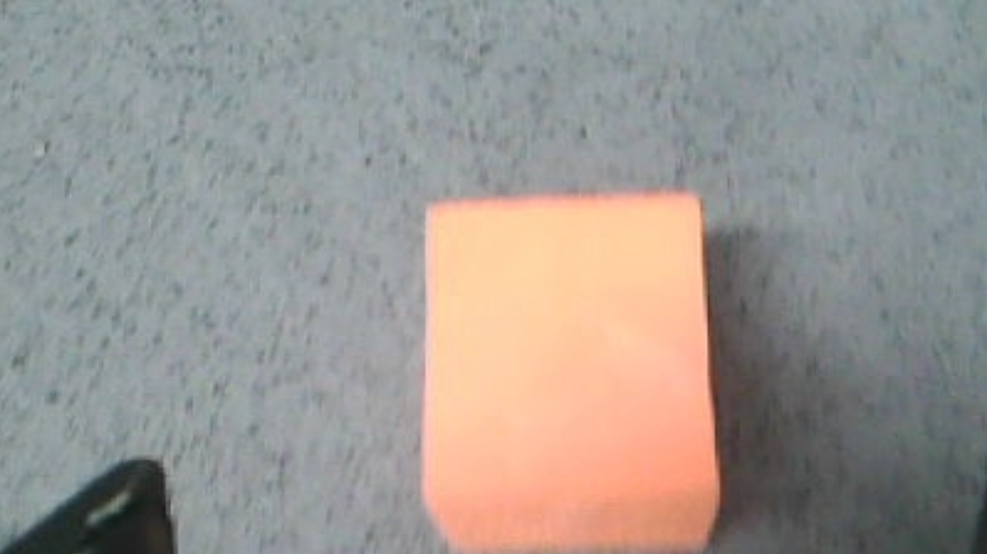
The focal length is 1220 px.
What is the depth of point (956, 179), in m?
0.33
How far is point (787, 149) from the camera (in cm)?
33.6
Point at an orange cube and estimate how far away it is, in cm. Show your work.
Location: (567, 399)
Opposite edges: (426, 372), (708, 372)
Size in pixels = 708 - 426 = 282 px
Actual size ≈ 5.7 cm
Depth = focal length × actual size / size in pixels = 1220 × 5.7 / 282 = 24.7 cm
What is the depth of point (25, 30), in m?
0.36
